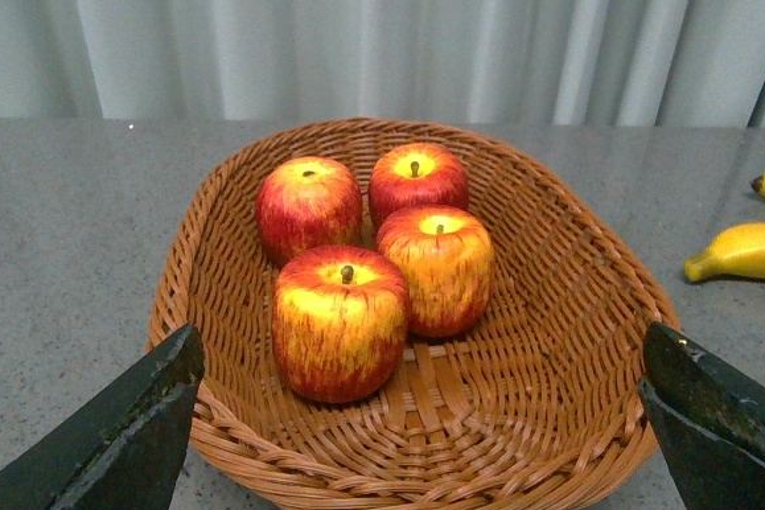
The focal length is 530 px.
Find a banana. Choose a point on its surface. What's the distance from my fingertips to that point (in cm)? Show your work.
Where the fingertips would meet: pixel (413, 330), depth ≈ 10.2 cm
Banana: pixel (753, 250), depth ≈ 36.0 cm
Forward = object depth - fingertip depth = 36.0 - 10.2 = 25.8 cm
Right of the fingertips ≈ 25.8 cm
Down from the fingertips ≈ 0.0 cm
Distance = √(forward² + right² + down²) = √(25.8² + 25.8² + 0.0²) = 36.5 cm
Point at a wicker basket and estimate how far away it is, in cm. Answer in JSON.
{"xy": [509, 423], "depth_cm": 24.7}
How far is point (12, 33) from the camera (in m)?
0.61
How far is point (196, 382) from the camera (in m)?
0.10
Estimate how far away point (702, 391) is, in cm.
8.1
